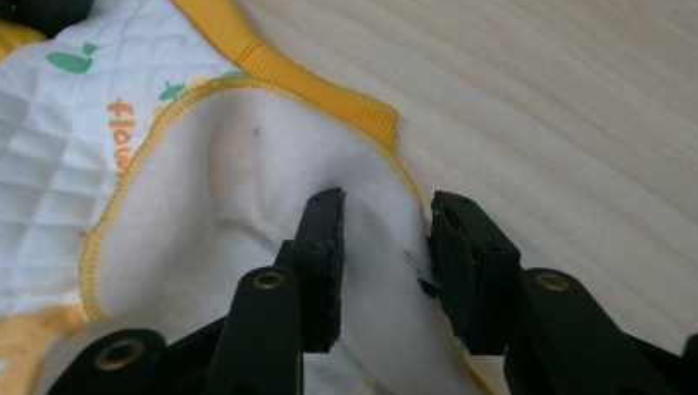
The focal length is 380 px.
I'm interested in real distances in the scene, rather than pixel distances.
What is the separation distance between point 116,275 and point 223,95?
0.045 meters

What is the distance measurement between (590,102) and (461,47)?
4.8 centimetres

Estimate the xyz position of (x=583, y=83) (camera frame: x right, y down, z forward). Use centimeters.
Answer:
(8.2, -4.0, 12.9)

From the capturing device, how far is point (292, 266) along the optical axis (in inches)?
2.81

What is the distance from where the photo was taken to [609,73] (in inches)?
5.08

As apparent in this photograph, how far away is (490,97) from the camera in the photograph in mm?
129

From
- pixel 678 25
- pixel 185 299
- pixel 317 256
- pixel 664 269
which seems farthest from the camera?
pixel 678 25

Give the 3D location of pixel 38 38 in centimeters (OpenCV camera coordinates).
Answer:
(-9.7, -5.0, 11.8)

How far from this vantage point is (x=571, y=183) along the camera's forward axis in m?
0.120

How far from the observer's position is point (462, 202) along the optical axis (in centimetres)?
9.0

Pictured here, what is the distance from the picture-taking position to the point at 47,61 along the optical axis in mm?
113

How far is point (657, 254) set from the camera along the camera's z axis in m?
0.113

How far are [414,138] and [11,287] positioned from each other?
114 mm

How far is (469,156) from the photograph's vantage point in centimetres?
12.4

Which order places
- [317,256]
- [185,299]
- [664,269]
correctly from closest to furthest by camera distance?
[317,256], [185,299], [664,269]

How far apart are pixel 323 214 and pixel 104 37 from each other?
0.095 meters

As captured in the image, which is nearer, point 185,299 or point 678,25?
point 185,299

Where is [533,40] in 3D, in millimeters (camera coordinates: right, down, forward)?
(67, -57, 134)

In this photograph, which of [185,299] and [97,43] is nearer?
[185,299]

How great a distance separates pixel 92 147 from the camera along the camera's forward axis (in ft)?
0.350

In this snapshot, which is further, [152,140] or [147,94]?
[147,94]

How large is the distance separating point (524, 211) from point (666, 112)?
0.200ft

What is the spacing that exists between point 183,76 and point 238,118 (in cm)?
2.9
